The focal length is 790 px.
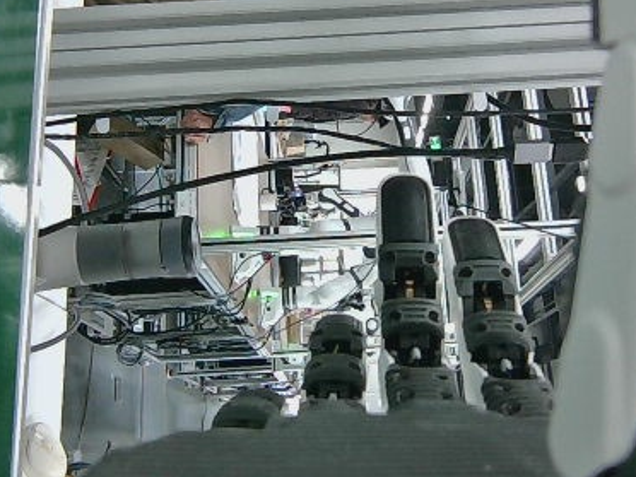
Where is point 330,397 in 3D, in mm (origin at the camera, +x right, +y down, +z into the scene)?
(4, 46, 234)

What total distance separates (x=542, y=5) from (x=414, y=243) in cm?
29.2

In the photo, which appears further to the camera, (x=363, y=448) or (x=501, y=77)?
(x=501, y=77)

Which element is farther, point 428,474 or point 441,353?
point 441,353

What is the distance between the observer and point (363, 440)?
0.096 meters

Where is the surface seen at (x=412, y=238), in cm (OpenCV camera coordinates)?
(2.7, 0.0, 22.7)

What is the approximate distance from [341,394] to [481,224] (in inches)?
2.87

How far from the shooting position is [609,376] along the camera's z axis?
81mm

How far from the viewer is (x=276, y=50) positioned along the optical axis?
46.0 cm

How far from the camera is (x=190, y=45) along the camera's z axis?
1.522 ft

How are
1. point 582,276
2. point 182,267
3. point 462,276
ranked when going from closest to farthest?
1. point 582,276
2. point 462,276
3. point 182,267

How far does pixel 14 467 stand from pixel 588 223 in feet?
0.840

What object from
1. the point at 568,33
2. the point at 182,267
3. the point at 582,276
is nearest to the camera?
the point at 582,276

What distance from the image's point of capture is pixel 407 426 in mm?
100

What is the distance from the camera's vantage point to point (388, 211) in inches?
9.23

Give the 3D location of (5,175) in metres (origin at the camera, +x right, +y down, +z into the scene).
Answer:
(-0.111, -0.023, 0.285)

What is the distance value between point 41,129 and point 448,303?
0.604 feet

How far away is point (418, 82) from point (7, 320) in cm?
27.3

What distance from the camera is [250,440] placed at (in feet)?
0.313

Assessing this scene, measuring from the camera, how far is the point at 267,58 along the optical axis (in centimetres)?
46.1

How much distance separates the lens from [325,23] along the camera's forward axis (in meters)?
0.462

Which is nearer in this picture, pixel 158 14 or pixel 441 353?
pixel 441 353

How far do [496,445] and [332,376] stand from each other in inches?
5.66
